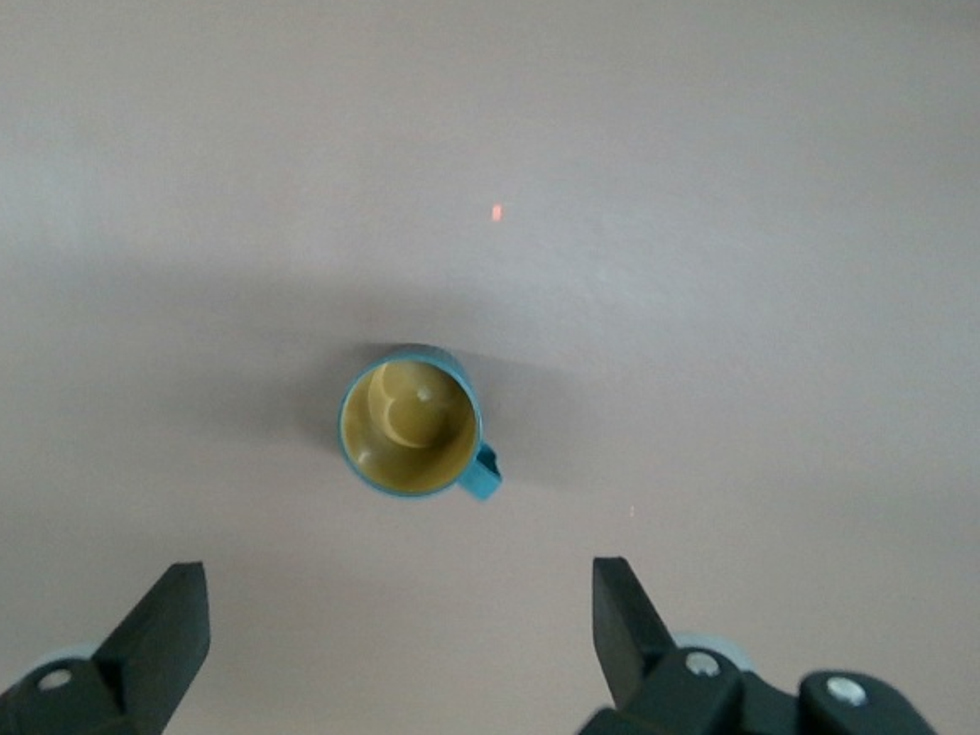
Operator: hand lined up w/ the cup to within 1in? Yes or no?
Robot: no
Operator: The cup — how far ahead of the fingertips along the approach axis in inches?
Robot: 11.3in
